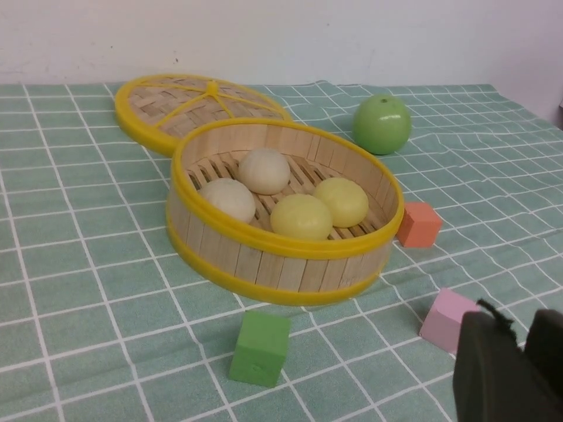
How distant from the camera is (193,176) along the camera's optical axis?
0.525 meters

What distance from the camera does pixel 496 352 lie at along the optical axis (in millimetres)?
94

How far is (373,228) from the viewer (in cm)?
51.5

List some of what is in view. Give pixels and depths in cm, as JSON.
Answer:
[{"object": "pink cube", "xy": [442, 320], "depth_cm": 42.0}, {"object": "basket", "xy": [281, 269], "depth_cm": 42.6}]

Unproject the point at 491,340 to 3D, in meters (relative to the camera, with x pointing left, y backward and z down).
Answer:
(-0.040, -0.098, 0.025)

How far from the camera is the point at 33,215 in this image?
47.1 centimetres

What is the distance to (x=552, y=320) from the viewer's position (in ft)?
0.345

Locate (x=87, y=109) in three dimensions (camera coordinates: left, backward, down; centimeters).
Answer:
(23.5, -66.0, -12.4)

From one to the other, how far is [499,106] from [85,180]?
854mm

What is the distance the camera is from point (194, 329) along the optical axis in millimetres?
403

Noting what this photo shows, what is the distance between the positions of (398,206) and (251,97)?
12.94 inches

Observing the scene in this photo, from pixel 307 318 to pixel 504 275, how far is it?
0.796 ft

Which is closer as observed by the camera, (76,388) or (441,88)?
(76,388)

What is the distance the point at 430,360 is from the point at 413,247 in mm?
158

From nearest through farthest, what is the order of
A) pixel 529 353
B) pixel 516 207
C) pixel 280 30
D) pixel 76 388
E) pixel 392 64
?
pixel 529 353 < pixel 76 388 < pixel 516 207 < pixel 280 30 < pixel 392 64

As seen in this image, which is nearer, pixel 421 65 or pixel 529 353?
pixel 529 353

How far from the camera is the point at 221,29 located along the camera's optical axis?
77.3 cm

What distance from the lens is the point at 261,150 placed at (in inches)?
21.18
